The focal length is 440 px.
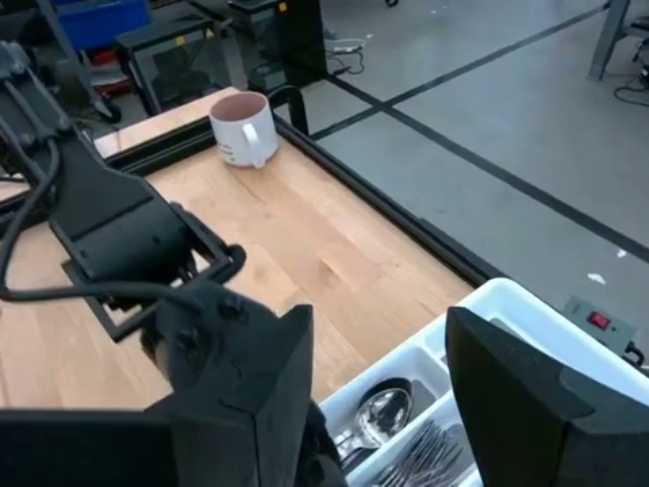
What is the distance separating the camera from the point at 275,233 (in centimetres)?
61.5

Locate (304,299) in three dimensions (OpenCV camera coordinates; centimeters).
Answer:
(-2.3, 6.8, 52.9)

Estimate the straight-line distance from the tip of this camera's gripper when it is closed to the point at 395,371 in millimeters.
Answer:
323

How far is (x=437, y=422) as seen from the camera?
0.373 metres

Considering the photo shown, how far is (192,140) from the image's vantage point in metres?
0.780

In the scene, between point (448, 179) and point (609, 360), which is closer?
point (609, 360)

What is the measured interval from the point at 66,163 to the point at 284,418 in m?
0.273

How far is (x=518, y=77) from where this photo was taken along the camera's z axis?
2600 mm

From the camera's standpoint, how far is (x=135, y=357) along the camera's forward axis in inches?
19.63

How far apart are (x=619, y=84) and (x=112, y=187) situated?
115.84 inches

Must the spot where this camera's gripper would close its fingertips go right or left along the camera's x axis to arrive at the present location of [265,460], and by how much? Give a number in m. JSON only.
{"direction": "left", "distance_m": 0.023}

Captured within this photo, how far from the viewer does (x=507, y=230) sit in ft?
5.636

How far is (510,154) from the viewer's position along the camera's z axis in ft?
6.781

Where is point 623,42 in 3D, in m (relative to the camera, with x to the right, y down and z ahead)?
(1.810, -1.213, 2.550)

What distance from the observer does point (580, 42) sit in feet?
9.316

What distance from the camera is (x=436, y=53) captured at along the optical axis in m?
2.926

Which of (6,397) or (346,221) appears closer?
(6,397)

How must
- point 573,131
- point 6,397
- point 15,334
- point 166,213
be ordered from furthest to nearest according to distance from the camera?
point 573,131 > point 15,334 > point 6,397 > point 166,213

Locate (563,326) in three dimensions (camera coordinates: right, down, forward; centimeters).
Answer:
(23.1, 8.1, 41.2)

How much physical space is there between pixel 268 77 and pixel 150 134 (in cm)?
197.5

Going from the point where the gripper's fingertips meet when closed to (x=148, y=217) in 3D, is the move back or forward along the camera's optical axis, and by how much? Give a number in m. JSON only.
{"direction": "forward", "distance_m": 0.155}

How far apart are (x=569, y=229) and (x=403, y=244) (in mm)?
1412

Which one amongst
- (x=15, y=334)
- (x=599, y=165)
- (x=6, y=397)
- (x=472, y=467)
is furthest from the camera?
(x=599, y=165)

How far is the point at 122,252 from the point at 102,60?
9.397 ft

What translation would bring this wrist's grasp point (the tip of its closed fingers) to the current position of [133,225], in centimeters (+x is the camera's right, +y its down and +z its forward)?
(-12.6, -3.0, 15.1)

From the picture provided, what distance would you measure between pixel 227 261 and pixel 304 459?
0.122 meters

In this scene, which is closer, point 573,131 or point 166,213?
point 166,213
